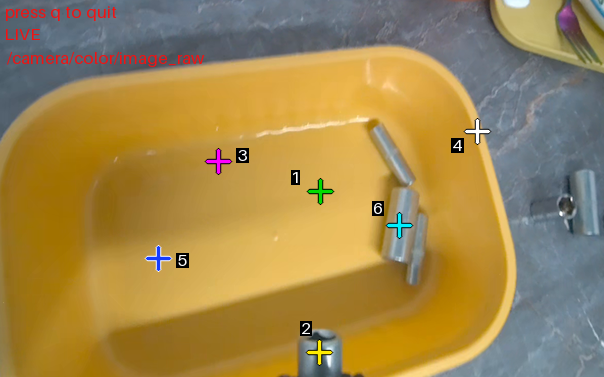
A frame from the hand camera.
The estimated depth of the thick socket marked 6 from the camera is 0.226 m.
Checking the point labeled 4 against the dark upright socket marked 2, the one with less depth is the dark upright socket marked 2.
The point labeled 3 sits 0.229 m from the camera.
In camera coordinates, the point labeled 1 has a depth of 0.237 m.
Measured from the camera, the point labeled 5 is 0.214 m away.
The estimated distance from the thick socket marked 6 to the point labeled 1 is 0.057 m.
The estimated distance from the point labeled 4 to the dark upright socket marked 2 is 0.161 m.
